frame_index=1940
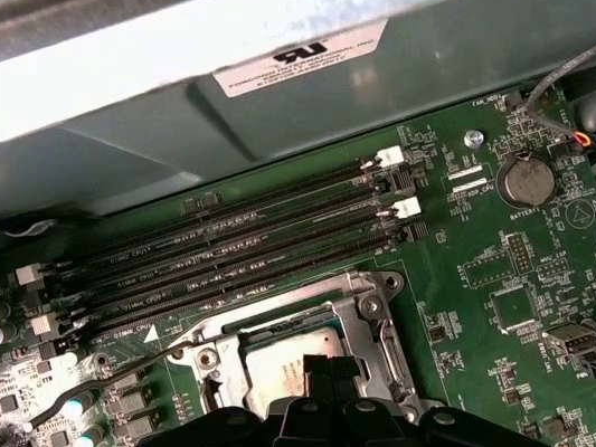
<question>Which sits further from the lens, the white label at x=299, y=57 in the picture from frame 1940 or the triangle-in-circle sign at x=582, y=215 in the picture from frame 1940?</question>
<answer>The triangle-in-circle sign.</answer>
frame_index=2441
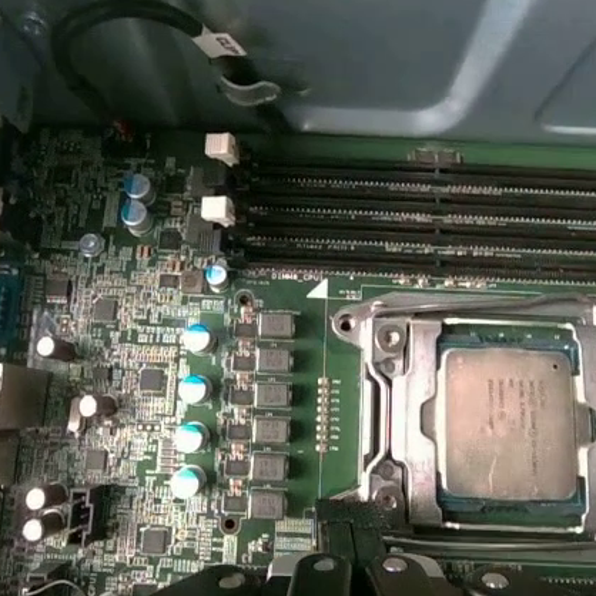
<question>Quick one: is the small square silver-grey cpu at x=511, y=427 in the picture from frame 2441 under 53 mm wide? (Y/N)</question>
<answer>Y.</answer>
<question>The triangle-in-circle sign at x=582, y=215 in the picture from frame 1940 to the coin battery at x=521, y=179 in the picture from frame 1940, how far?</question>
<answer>Approximately 33 mm.</answer>
